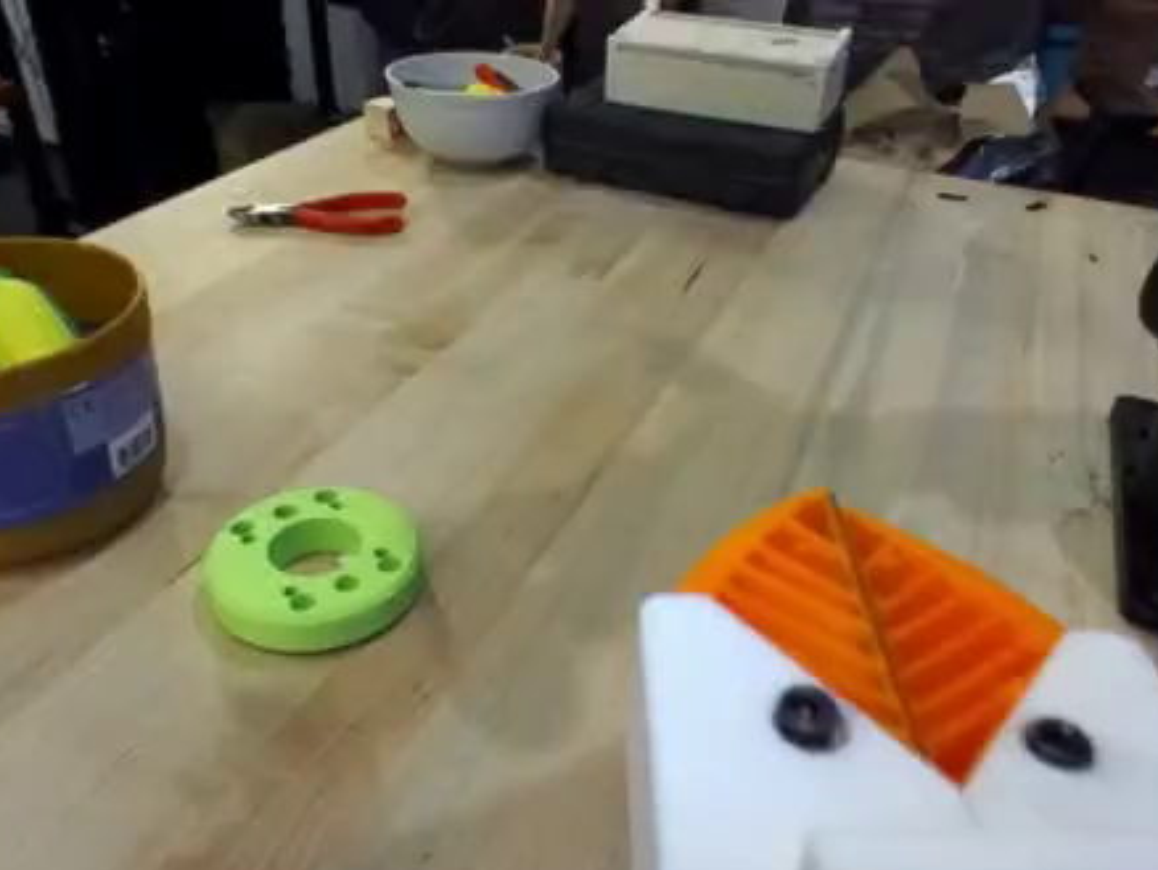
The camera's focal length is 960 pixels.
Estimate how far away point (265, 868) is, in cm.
30.7
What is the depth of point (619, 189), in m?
0.83
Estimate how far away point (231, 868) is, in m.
0.31
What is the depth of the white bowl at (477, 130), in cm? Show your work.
Actual span ≈ 12.6 cm
Opposite edges: (397, 108), (545, 108)
Apparent span = 545 − 397 = 148 px
Distance from the camera = focal length × actual span ÷ apparent span = 960 × 12.6 ÷ 148 = 81.7 cm
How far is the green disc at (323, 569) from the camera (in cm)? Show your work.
Actual span ≈ 8.6 cm
Opposite edges: (204, 569), (419, 569)
Apparent span = 419 − 204 = 215 px
Distance from the camera = focal length × actual span ÷ apparent span = 960 × 8.6 ÷ 215 = 38.4 cm
